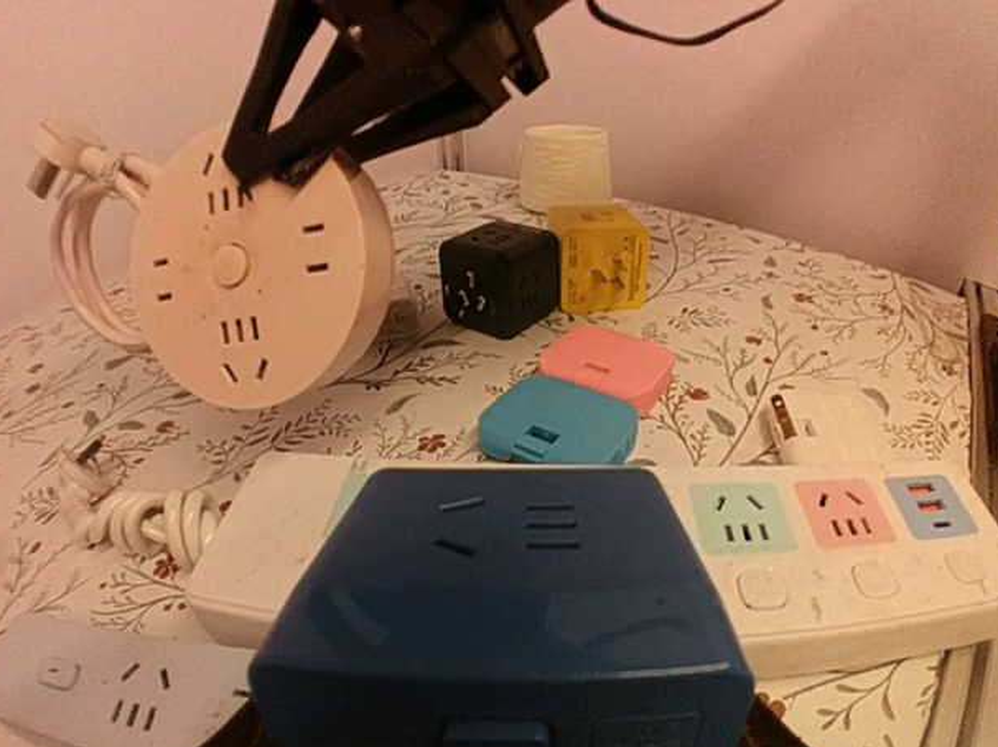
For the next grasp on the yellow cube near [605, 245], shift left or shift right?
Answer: Right
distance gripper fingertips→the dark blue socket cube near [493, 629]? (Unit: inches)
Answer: 1.7 in
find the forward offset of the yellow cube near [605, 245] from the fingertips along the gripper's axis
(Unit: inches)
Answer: 11.5 in
